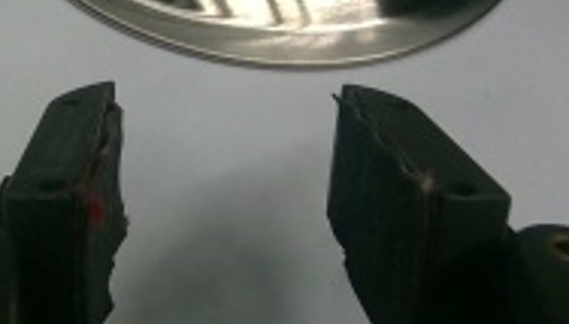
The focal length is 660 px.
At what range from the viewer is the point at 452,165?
0.07m

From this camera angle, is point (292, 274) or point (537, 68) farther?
point (537, 68)

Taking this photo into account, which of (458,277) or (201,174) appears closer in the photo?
(458,277)

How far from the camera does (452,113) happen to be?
0.493ft

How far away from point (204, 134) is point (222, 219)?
20 millimetres

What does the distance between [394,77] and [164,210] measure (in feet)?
0.20

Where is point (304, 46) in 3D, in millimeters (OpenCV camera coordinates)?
(4, -26, 150)

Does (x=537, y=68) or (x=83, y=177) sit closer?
(x=83, y=177)

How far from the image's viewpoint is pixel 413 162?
0.07 meters

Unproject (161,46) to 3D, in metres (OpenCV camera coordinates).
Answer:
(-0.028, -0.026, 0.147)

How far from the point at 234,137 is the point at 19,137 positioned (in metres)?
0.04

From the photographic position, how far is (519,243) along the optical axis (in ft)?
0.22

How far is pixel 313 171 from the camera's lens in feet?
0.44

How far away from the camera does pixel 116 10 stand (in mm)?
147

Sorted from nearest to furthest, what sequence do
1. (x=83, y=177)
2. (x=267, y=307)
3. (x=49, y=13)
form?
(x=83, y=177)
(x=267, y=307)
(x=49, y=13)

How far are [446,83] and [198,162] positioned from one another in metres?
0.06

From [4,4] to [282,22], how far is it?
66mm

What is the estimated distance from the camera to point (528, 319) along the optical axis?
60 millimetres

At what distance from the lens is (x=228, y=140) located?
0.445ft

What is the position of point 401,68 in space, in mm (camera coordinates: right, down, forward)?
(26, -22, 156)

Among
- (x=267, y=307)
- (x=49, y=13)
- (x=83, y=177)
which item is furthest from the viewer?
(x=49, y=13)

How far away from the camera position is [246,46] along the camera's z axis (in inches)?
5.82

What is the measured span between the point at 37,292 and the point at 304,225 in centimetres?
6.9
